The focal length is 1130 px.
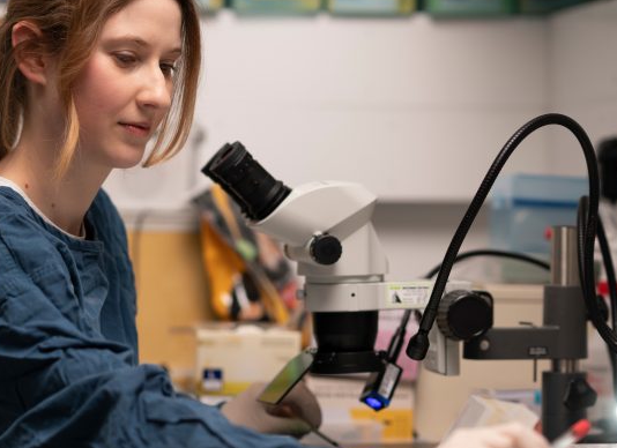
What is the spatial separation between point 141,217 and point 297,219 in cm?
165

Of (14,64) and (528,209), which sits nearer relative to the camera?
(14,64)

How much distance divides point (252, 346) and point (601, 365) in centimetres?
73

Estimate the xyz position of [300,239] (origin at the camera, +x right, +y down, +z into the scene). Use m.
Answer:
(-0.01, 0.02, 1.59)

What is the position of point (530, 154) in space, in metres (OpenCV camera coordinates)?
(0.65, -0.21, 3.35)

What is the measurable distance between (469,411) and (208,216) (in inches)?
64.2

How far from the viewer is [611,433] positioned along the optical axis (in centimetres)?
177

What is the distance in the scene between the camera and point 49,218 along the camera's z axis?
157 centimetres

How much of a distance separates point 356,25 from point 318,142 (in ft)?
1.18

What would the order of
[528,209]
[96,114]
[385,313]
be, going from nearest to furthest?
[96,114]
[385,313]
[528,209]

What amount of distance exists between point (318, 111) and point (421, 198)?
393 mm

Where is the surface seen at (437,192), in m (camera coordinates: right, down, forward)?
(0.38, -0.09, 3.32)

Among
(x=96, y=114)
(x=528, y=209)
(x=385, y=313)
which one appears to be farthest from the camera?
(x=528, y=209)

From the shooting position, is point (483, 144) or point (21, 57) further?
point (483, 144)

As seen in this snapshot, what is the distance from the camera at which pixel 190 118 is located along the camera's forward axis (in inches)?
68.3

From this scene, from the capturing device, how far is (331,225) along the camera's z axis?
1.58 m

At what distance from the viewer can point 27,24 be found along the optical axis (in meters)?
1.56

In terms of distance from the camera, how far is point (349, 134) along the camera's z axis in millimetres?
3280

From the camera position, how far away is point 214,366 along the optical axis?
2.41 meters

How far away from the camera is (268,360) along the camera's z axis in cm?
243

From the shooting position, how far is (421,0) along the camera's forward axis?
3.34m

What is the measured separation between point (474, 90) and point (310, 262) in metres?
1.85

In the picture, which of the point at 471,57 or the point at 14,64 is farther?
the point at 471,57
